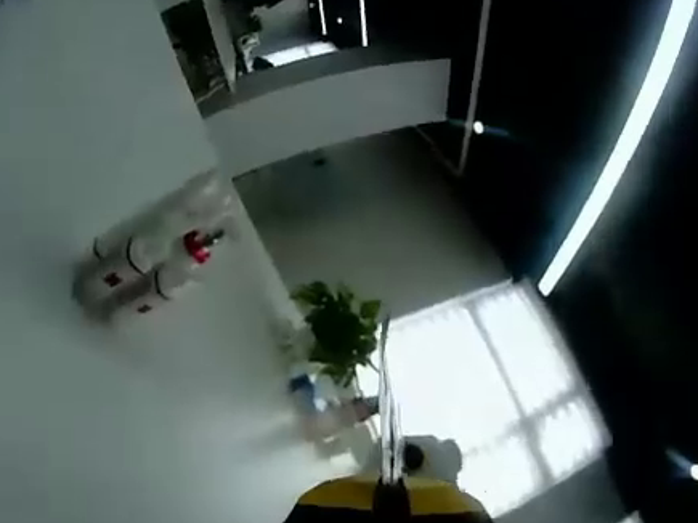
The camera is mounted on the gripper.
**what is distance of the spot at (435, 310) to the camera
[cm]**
259.7cm.

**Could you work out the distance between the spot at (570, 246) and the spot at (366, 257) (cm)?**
165.6cm.

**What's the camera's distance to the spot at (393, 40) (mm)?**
2774mm.

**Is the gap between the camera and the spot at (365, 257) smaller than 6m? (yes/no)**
Yes.

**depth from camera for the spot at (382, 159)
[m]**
3.585m.

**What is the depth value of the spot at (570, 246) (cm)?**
184.6cm.

